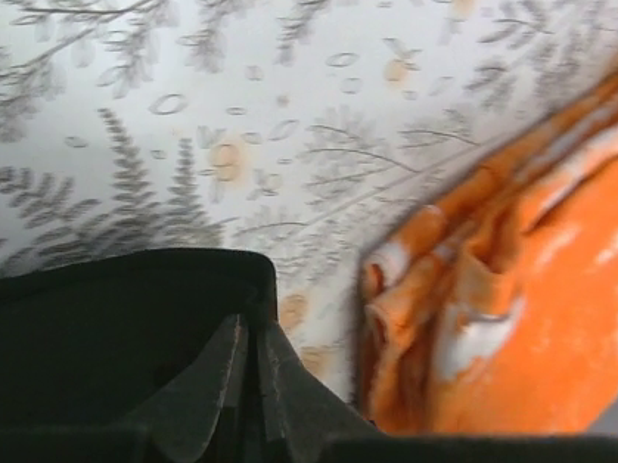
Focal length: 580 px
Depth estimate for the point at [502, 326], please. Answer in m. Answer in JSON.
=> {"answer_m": 0.234}
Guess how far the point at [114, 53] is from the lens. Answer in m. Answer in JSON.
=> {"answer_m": 0.151}
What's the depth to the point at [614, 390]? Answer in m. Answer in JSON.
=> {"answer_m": 0.430}
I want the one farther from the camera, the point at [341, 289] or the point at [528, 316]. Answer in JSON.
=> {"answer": "point at [528, 316]"}
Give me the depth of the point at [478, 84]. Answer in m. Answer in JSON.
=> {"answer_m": 0.259}
